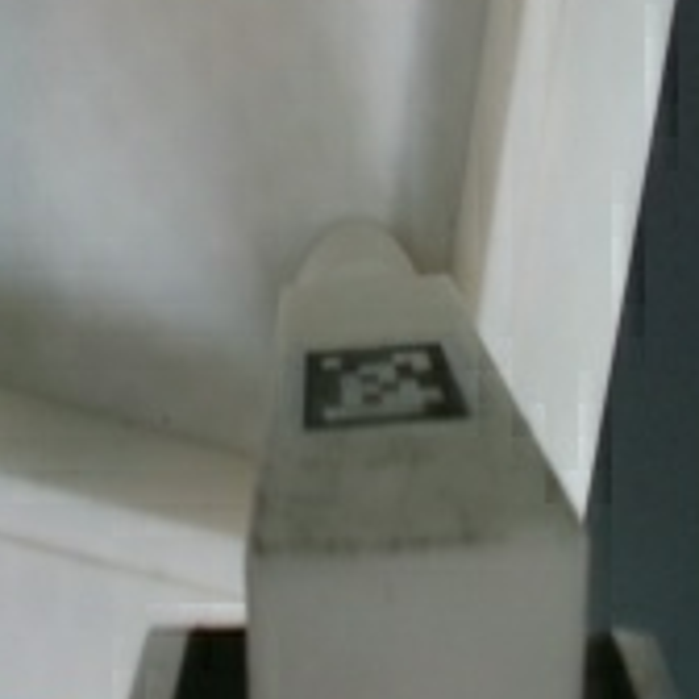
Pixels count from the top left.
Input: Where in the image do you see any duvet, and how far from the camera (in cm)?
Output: no duvet in this image
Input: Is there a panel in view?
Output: yes
